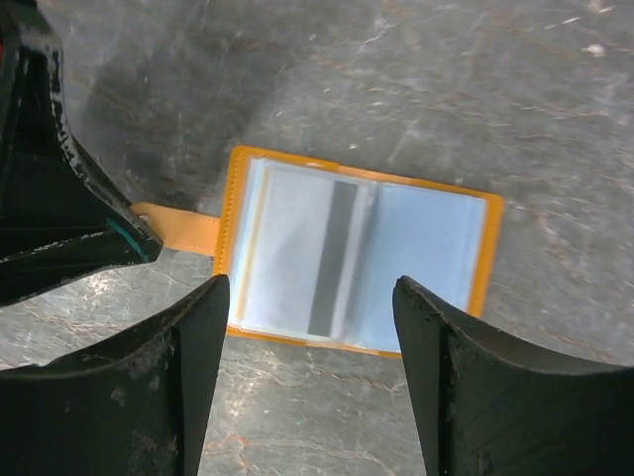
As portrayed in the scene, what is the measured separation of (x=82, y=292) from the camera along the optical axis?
21.3cm

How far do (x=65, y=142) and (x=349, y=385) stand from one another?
19.2cm

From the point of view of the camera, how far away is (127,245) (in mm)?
178

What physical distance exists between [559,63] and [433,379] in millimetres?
217

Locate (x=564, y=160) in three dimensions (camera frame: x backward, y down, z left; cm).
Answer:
(-23.2, -4.8, -15.0)

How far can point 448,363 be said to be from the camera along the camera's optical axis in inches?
3.57

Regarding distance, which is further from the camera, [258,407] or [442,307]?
[258,407]

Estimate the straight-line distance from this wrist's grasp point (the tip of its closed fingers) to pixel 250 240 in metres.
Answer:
0.074

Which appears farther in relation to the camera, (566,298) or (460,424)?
(566,298)

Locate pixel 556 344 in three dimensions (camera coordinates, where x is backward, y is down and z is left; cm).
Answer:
(-24.4, 6.7, -15.3)

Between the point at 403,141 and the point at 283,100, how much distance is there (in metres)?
0.071

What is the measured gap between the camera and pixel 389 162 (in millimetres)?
222

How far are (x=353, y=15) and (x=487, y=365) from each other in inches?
8.00

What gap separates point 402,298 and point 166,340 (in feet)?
0.260

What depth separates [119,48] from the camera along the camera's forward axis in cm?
20.2

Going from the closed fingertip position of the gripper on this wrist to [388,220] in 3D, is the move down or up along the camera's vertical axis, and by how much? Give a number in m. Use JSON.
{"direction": "up", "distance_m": 0.028}

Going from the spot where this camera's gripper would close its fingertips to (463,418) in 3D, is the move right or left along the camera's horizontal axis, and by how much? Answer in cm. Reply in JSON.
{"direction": "right", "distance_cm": 3.4}

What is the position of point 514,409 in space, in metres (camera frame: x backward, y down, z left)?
(-0.061, 0.027, -0.032)

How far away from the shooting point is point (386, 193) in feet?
0.706

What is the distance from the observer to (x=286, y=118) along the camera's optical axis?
0.701ft

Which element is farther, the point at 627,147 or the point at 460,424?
the point at 627,147

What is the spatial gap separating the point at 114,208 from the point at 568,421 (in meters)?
0.159

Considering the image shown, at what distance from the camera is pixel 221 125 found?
21.1cm

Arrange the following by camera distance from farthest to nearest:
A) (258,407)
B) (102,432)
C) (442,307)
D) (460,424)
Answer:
(258,407), (442,307), (460,424), (102,432)

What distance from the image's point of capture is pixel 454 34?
218 mm

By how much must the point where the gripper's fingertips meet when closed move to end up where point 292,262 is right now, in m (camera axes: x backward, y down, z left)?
(-0.065, -0.005, 0.010)

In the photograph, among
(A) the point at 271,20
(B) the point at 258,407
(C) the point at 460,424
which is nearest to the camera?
(C) the point at 460,424
